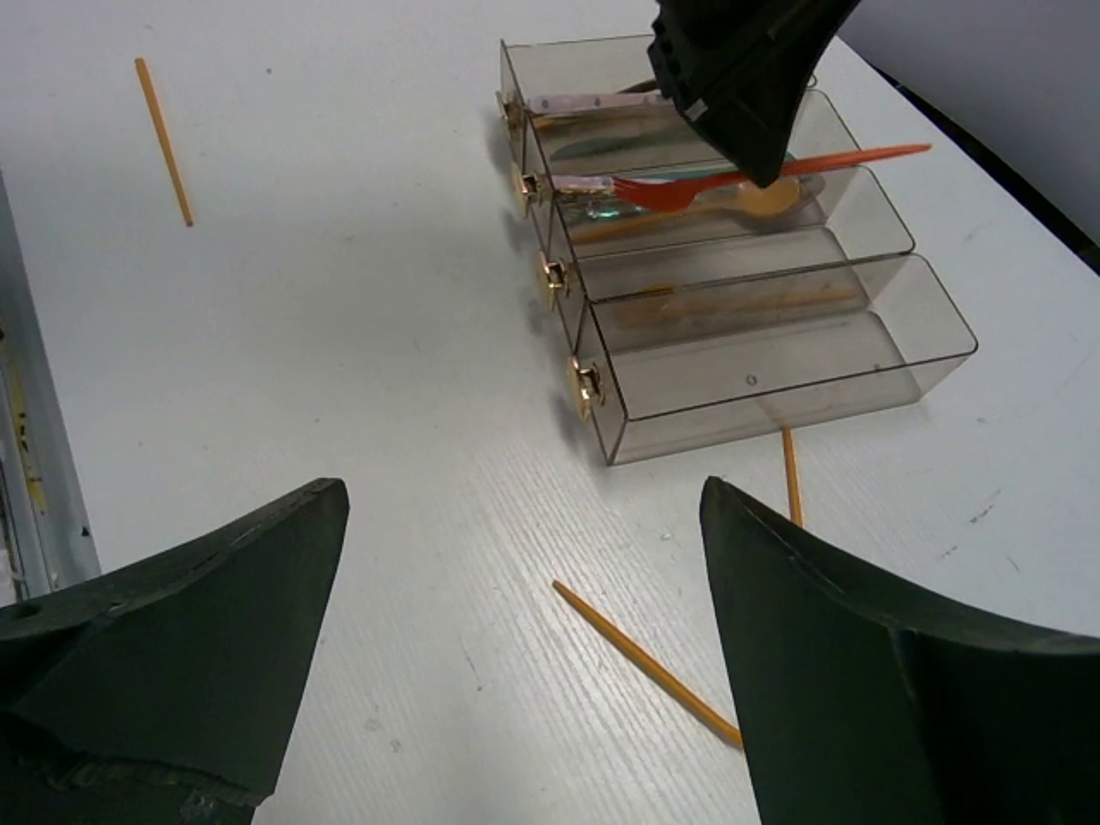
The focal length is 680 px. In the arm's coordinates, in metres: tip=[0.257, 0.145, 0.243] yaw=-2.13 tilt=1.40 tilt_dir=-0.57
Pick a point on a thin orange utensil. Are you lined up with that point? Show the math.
Thin orange utensil: pixel (674, 196)
Going straight down, the gripper lands at: (500, 671)
Offset right in the picture: about 0.107 m
Offset up in the picture: about 0.315 m
Picture right, in the arm's axes = (cos(yaw), sin(yaw)) = (cos(-2.13), sin(-2.13)) = (-0.531, -0.848)
Picture up, in the arm's axes = (-sin(yaw), cos(yaw)) = (0.848, -0.531)
Move = offset right * picture right + offset up * picture up = 0.107 * (-0.531, -0.848) + 0.315 * (0.848, -0.531) = (0.210, -0.258) m
Goal = tip + move = (0.257, 0.145) + (0.210, -0.258) = (0.467, -0.113) m
Length of the move = sqrt(0.210^2 + (-0.258)^2) = 0.333 m
Lined up (within 0.02 m)? 0.333 >= 0.02, so no
